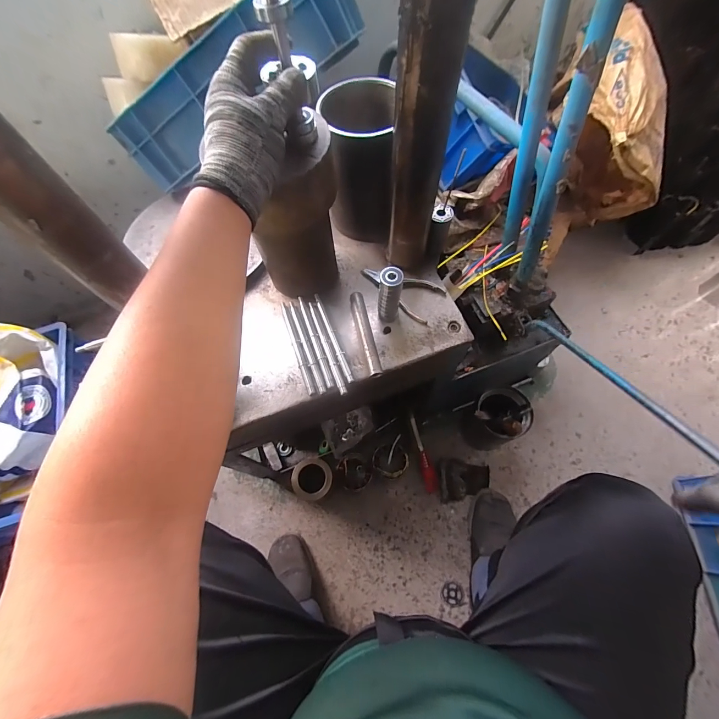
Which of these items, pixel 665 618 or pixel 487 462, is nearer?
pixel 665 618

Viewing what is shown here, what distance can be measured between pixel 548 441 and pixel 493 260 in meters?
0.527

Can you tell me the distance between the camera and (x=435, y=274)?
1.837 ft

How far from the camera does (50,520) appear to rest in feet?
0.563

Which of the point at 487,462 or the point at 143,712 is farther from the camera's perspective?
the point at 487,462

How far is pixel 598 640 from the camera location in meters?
0.349

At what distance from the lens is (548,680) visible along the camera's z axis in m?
0.343

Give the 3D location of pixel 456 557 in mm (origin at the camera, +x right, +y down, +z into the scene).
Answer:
(223, 455, 768)

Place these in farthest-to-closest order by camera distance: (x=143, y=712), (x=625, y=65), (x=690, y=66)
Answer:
(x=690, y=66) → (x=625, y=65) → (x=143, y=712)

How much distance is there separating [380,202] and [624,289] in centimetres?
96.2

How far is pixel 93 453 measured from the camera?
18.0cm

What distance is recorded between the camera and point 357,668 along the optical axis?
33.4cm

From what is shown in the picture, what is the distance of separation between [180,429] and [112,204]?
96.3cm

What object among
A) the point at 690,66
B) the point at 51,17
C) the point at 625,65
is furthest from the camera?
the point at 690,66

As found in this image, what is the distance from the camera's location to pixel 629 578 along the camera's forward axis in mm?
357

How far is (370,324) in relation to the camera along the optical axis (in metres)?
0.526

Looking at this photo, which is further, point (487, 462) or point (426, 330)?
point (487, 462)

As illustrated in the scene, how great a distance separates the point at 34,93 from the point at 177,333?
837 millimetres

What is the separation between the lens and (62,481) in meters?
0.176

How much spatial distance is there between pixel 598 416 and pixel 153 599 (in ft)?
3.377

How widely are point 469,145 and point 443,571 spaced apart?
0.907 metres

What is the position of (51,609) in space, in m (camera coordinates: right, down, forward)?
(-0.143, 0.116, 0.155)

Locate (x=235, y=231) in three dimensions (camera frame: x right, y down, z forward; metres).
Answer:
(-0.105, -0.109, 0.284)
